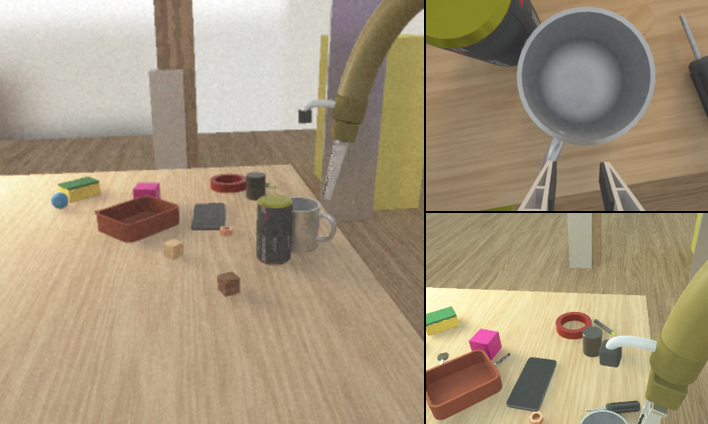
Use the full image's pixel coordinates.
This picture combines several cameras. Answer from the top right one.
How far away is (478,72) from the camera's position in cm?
25.2

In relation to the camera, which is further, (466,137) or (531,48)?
(466,137)

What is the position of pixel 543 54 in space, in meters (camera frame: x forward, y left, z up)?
(0.222, 0.020, 0.044)

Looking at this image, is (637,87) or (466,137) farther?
(466,137)

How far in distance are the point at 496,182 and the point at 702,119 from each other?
0.211 m

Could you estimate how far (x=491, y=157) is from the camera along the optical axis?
0.258 meters

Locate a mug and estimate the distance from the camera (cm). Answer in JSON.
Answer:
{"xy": [585, 77], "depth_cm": 24.6}

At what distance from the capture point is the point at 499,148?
25.7 centimetres

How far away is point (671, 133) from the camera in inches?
9.88

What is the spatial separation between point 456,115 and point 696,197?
1.039 metres

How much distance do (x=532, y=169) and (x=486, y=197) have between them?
0.181 ft

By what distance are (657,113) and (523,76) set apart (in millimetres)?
142

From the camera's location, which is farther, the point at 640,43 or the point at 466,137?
the point at 466,137

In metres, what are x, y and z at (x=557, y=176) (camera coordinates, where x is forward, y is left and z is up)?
(0.257, 0.009, -0.070)

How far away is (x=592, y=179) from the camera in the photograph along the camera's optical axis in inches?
10.09

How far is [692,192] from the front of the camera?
3.324 ft

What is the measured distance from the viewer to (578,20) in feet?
0.592

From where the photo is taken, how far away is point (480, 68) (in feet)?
0.827

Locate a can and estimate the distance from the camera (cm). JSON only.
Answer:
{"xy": [481, 28], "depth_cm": 12.9}
